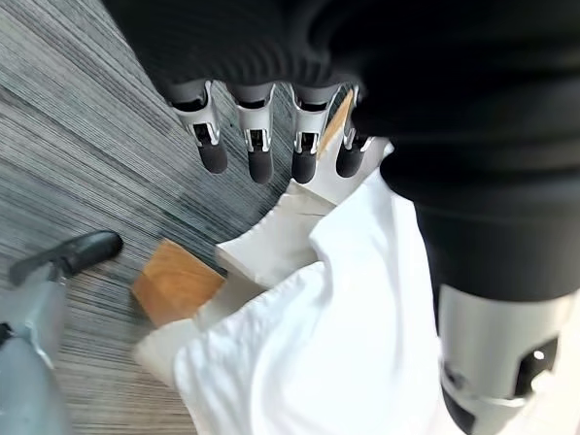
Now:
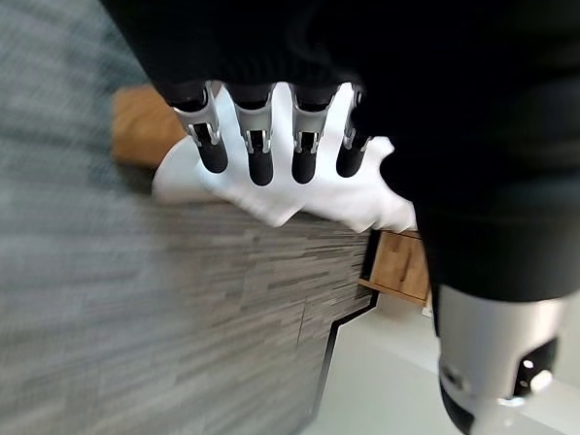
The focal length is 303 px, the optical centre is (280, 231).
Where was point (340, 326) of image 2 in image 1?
out of view
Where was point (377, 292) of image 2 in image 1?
out of view
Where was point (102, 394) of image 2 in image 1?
out of view
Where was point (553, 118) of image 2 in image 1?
on the gripper
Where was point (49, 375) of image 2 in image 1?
out of view
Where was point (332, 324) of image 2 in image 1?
out of view
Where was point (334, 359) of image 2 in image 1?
out of view
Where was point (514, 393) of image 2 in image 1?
on the gripper
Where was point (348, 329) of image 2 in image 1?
out of view
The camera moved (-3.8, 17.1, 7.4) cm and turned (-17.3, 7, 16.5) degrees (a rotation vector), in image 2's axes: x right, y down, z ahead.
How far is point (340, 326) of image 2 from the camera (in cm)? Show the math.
Match in image 1: out of view, so can't triangulate
Depth by eye ≈ 143.6 cm
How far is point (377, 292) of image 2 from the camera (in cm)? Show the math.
Match in image 1: out of view, so can't triangulate
Depth by eye ≈ 170.8 cm
